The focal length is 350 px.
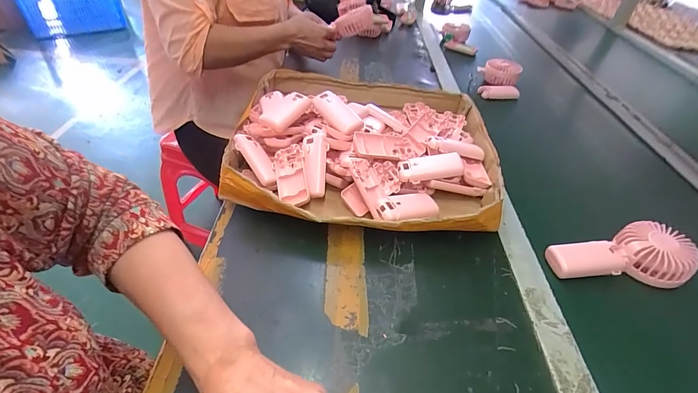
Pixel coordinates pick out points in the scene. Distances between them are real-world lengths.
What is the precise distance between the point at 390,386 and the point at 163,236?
256 mm

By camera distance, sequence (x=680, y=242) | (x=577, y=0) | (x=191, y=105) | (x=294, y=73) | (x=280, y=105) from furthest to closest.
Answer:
(x=577, y=0)
(x=191, y=105)
(x=294, y=73)
(x=280, y=105)
(x=680, y=242)

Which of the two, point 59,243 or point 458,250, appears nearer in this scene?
point 59,243

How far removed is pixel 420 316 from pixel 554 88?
1.32 metres

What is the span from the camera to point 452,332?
386 mm

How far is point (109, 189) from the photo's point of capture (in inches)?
11.88

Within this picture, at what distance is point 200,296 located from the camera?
0.928 feet

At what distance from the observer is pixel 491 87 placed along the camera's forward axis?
0.88 m

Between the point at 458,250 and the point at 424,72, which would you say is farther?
the point at 424,72

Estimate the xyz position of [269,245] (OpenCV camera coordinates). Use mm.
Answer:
(-107, 65, 467)

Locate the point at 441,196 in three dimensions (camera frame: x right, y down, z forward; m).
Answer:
(0.144, 0.000, 0.539)

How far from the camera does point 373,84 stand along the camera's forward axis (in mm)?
742

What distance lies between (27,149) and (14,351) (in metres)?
0.13

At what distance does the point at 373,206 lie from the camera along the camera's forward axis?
46.7 cm

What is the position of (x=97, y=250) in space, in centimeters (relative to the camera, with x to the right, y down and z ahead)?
(-21.2, 4.6, 29.2)

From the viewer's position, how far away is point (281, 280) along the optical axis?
42.4cm

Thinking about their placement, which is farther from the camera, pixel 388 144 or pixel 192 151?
pixel 192 151

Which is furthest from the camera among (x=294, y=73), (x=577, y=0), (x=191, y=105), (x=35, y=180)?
(x=577, y=0)

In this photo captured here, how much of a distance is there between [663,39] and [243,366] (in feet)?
6.04

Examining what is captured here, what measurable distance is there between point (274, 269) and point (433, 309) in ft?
0.65

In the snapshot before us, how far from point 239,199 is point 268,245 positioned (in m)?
0.07

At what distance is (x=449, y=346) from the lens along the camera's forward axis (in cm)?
37.3

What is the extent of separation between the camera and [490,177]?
539mm
